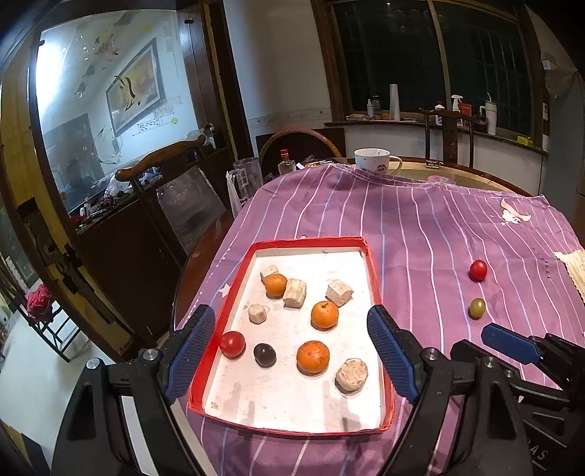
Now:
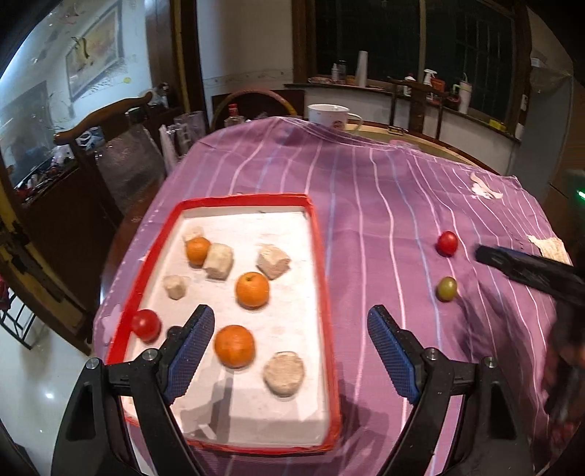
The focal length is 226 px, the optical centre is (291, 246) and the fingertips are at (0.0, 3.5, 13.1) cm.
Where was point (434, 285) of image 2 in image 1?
[466, 306]
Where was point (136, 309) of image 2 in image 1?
[222, 331]
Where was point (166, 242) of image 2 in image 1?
[244, 277]
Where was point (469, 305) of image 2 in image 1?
[496, 321]
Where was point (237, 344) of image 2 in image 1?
[317, 354]
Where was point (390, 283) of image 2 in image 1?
[432, 307]
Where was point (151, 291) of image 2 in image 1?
[234, 317]
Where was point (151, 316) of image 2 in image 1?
[239, 336]
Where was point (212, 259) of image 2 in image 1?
[290, 291]
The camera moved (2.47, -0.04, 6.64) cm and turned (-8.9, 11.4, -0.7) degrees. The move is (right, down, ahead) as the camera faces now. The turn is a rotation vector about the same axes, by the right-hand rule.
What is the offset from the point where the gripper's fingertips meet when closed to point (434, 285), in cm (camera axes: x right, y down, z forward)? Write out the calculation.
Same point in image 1: (466, 306)
Lens distortion: too large to triangulate
Depth ≈ 22.8 cm
Right of the camera ≈ 17.1 cm
Down from the camera ≈ 4.7 cm
Offset = (right, down, depth) - fingertips = (17.1, 4.7, 22.8) - (0.0, 3.5, 13.1) = (17.1, 1.2, 9.7) cm
Would closing now pinch that exact spot? no
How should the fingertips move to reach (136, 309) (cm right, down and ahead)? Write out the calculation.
Same point in image 1: (222, 331)
Lens distortion: too large to triangulate
Depth ≈ 19.8 cm
Right of the camera ≈ -17.1 cm
Down from the camera ≈ 7.0 cm
Offset = (right, down, depth) - fingertips = (-17.1, 7.0, 19.8) - (0.0, 3.5, 13.1) = (-17.1, 3.5, 6.7) cm
Would closing now pinch that exact spot? no
